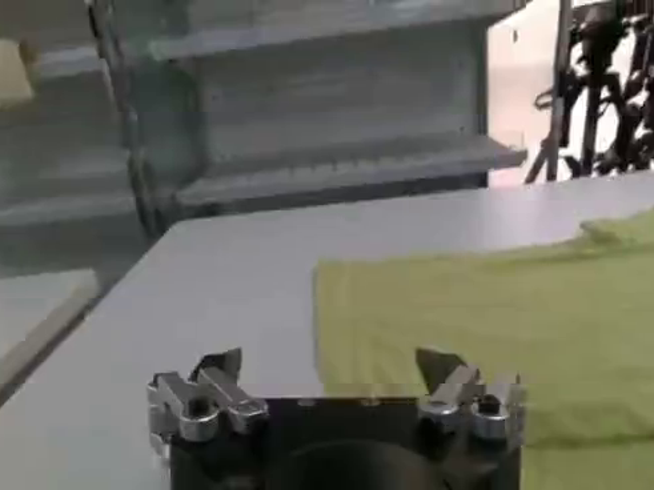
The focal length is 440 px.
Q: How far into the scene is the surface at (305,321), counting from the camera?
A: 37.8 centimetres
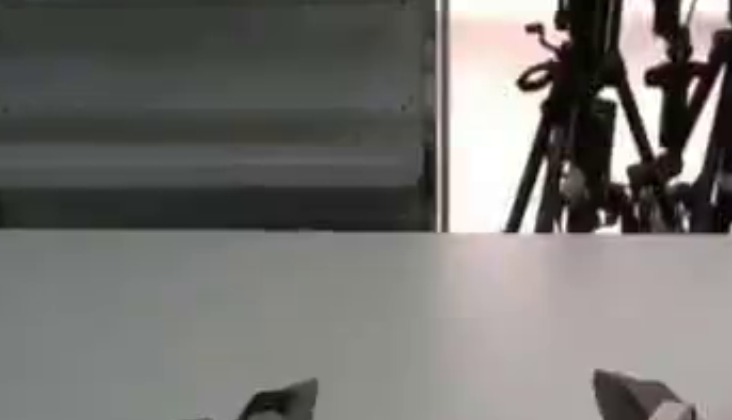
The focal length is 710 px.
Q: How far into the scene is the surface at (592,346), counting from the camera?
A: 37.6 centimetres
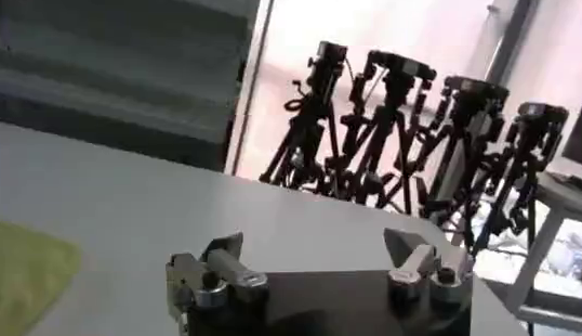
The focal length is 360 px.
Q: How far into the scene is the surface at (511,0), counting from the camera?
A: 153.3 centimetres
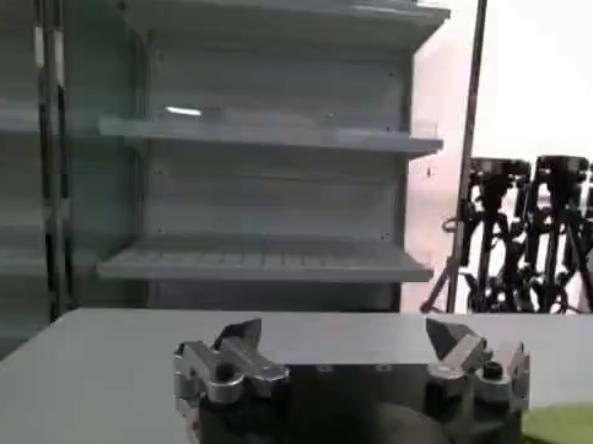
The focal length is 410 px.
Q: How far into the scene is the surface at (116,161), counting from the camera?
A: 122.1 centimetres
